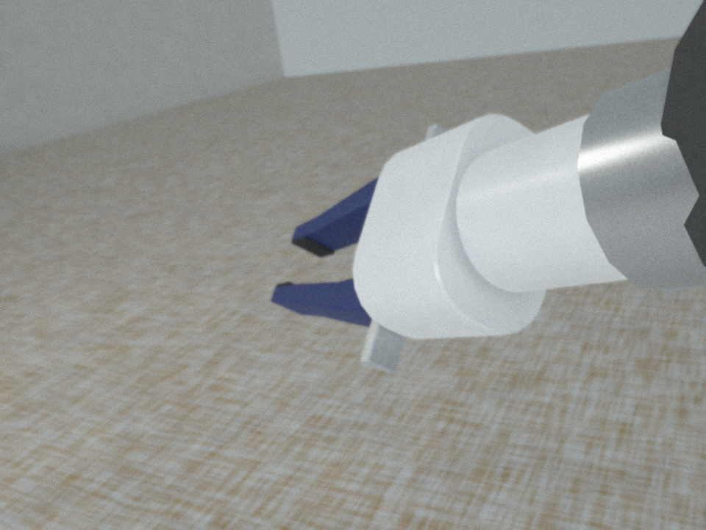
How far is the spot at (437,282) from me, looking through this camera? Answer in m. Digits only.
0.217
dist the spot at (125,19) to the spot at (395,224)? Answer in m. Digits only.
4.342
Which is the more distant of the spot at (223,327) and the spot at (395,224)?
spot at (223,327)
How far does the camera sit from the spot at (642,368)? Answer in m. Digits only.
0.789
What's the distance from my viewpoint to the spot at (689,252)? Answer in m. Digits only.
0.158
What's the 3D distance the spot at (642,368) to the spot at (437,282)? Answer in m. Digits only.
0.657
